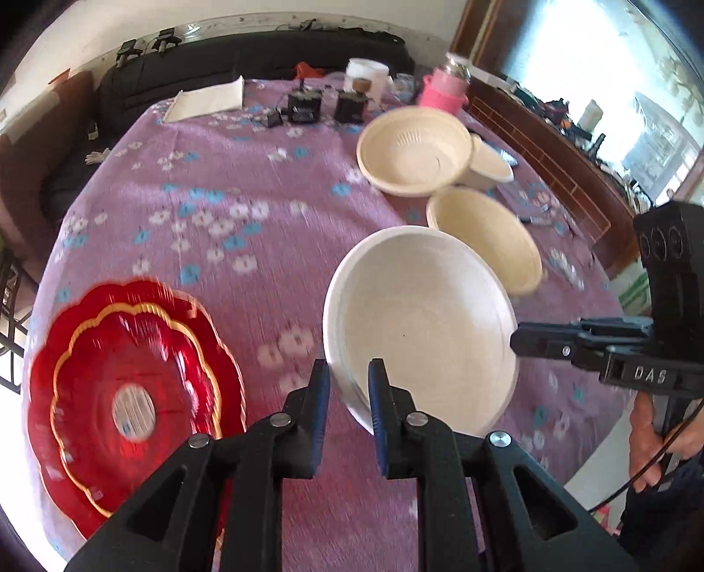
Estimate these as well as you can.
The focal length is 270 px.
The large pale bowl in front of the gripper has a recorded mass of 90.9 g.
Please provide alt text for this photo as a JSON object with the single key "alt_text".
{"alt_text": "Black gripper jaws in front of a pale bowl above a table with a purple floral tablecloth, with red scalloped dishes and cream bowls nearby."}

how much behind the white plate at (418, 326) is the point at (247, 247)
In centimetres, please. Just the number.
7.0

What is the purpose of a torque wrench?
A torque wrench is used to tighten a fastener to a specified torque.

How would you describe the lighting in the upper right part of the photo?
The upper right is very bright, with light from the window washing out some of the detail.

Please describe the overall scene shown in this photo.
The photo shows a table covered with a purple floral cloth, on which red scalloped dishes and several pale bowls are placed. Black gripper jaws extend from the bottom edge, and another black device is visible at the right near a person's hand. A dark sofa stands behind the table, and a bright window is at the upper right.

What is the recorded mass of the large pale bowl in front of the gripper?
The recorded mass of the large pale bowl is 90.9 g.

